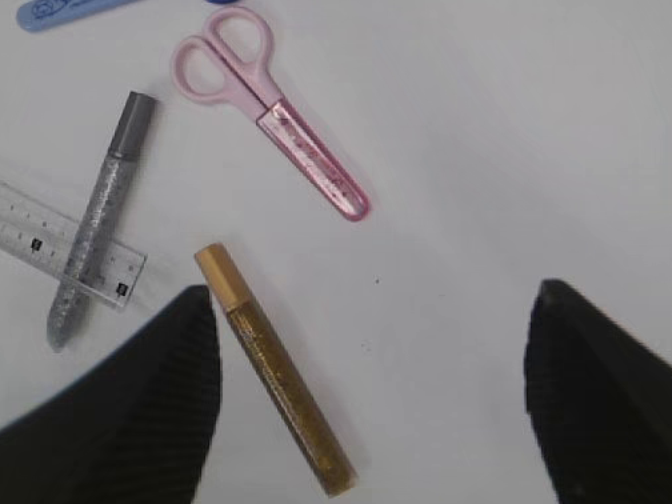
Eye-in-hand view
the pink scissors lateral side vs the fingertips: Left.
the gold glue pen horizontal side vs hand: Left.
jaw tips to the gold glue pen forward along the gripper's pointing direction: 5.4 in.
Image up/down needed from the gripper axis for the gold glue pen: Down.
